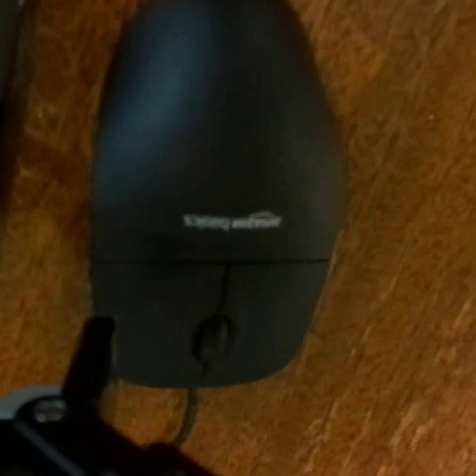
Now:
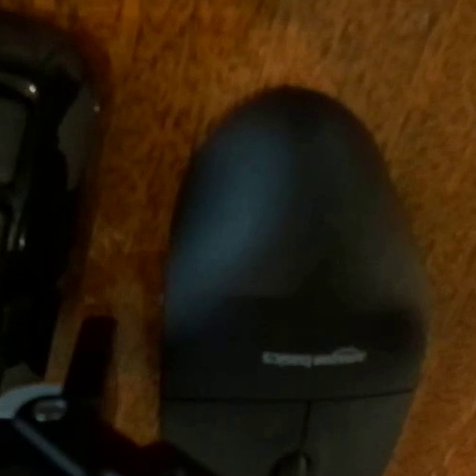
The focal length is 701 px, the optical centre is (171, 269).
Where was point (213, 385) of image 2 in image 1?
[138, 248]
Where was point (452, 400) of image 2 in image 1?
[371, 279]
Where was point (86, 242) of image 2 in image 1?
[21, 115]
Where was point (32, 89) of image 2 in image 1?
out of view
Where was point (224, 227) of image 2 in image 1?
[149, 96]
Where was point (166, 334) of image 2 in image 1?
[95, 200]
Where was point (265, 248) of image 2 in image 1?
[187, 116]
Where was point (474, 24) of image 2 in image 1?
out of view
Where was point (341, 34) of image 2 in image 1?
out of view
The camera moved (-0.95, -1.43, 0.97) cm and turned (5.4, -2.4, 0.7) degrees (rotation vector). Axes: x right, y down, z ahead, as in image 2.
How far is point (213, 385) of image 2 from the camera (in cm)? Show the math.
Match in image 1: (138, 248)
Lens distortion: small
With the camera's turn undone = (138, 248) rotated by (-5.4, 2.4, -0.7) degrees = (168, 314)
Parallax in y = 314 − 385 = -71 px
Pixels from centre = 314 − 269 = 45 px
Depth = (focal length × move down − pixels from centre × move ahead) ÷ parallax = (701 × (-1.43) − 45 × 0.97) ÷ (-71) = (-1002.43 − 43.65) ÷ (-71) = -1046.08 ÷ (-71) = 14.7 cm
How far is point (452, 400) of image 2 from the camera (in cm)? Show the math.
Match in image 1: (371, 279)
Lens distortion: small
With the camera's turn undone = (371, 279) rotated by (-5.4, 2.4, -0.7) degrees = (405, 343)
Parallax in y = 343 − 400 = -57 px
Pixels from centre = 343 − 269 = 74 px
Depth = (focal length × move down − pixels from centre × move ahead) ÷ parallax = (701 × (-1.43) − 74 × 0.97) ÷ (-57) = (-1002.43 − 71.78) ÷ (-57) = -1074.21 ÷ (-57) = 18.8 cm
